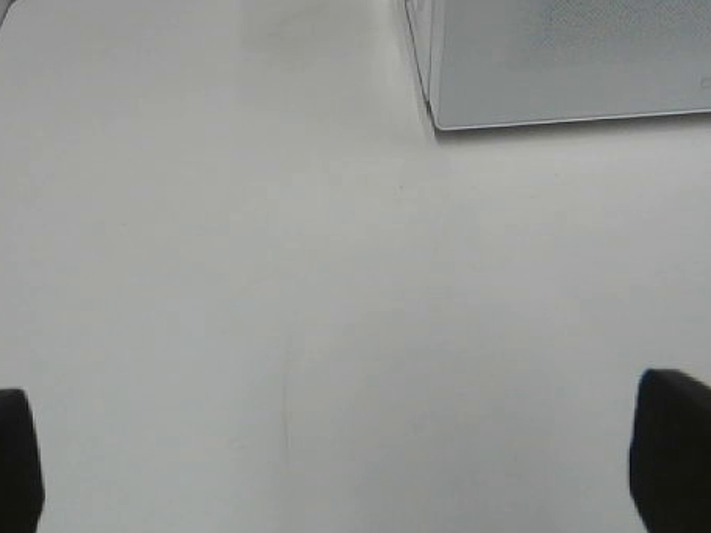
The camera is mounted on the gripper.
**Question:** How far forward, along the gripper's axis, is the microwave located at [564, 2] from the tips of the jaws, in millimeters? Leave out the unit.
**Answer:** 357

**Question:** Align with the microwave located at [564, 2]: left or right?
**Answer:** right

